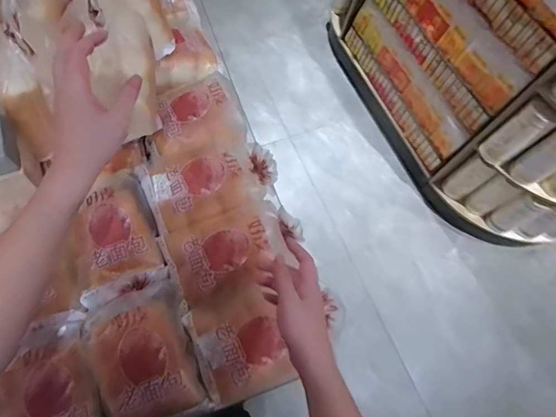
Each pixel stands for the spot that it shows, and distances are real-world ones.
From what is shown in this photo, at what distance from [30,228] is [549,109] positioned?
1319 mm

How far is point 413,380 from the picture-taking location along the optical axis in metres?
1.564

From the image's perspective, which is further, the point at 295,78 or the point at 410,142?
the point at 295,78

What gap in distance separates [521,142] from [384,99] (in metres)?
0.616

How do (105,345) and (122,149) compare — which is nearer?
(105,345)

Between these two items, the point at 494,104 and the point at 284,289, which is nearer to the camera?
the point at 284,289

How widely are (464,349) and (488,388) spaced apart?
137 mm

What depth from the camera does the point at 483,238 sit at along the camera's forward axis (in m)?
1.697

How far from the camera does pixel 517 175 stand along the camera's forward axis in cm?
142.2

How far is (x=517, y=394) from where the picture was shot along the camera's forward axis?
1540mm

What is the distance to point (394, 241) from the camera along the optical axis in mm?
1724

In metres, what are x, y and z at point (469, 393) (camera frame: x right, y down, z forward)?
(0.641, 0.632, 1.537)

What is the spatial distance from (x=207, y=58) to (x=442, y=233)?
128.6 cm

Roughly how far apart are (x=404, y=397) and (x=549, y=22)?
119.7cm

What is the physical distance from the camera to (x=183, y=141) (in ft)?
2.363

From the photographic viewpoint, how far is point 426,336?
1.624 m

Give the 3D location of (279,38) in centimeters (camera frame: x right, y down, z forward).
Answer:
(-0.7, -85.1, 202.6)

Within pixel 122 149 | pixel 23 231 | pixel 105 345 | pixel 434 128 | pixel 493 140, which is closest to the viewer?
pixel 23 231

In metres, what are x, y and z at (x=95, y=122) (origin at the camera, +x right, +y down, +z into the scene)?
(-0.186, -0.088, 0.389)

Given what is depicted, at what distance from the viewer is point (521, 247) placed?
1.710 meters

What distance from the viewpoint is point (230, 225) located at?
25.25 inches

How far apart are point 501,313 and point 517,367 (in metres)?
0.183

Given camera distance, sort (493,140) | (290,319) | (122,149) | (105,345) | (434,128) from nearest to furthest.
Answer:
(290,319) < (105,345) < (122,149) < (493,140) < (434,128)
